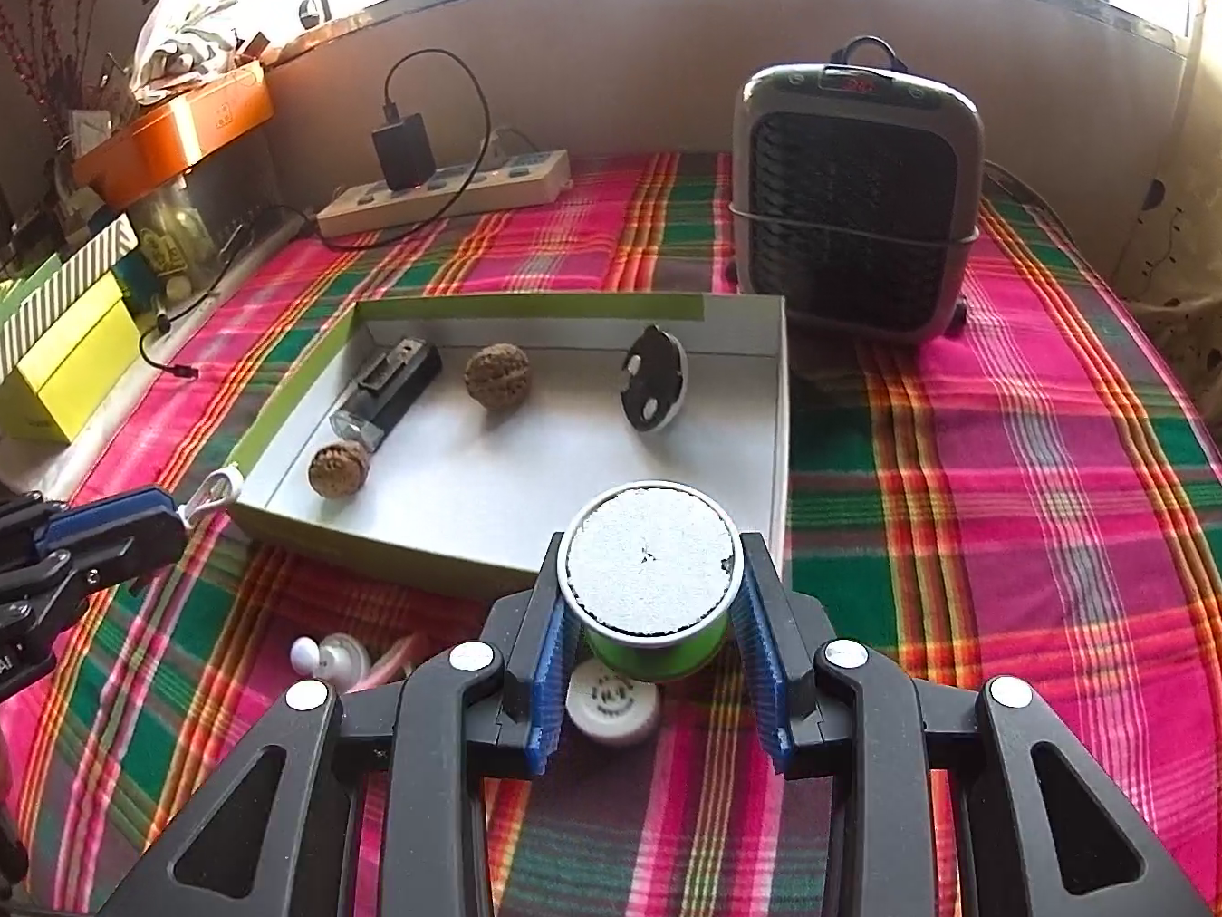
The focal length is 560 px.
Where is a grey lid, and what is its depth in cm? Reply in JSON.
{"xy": [649, 572], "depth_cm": 9.7}
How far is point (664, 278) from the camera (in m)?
0.327
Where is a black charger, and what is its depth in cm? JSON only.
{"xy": [406, 153], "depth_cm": 43.8}
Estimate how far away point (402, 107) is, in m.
0.491
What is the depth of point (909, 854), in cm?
4.1
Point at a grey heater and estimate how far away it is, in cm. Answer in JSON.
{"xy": [853, 199], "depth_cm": 21.9}
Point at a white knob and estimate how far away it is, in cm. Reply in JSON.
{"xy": [328, 658], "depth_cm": 15.3}
